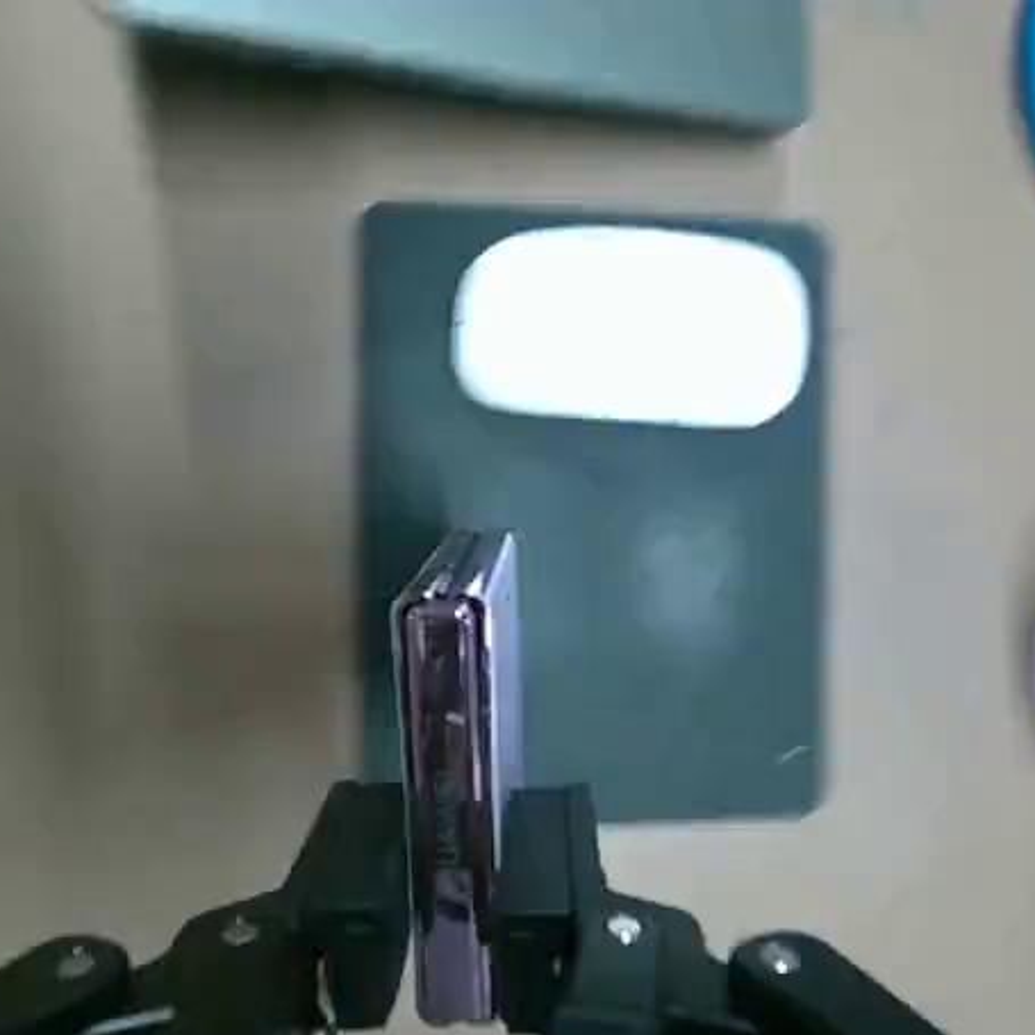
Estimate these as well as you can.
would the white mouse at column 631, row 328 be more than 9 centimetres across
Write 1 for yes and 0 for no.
0
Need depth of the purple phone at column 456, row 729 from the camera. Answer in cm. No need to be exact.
12
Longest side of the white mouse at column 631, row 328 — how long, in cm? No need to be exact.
12
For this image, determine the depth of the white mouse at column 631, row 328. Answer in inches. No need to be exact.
11
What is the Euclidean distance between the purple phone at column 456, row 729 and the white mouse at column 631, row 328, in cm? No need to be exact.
19
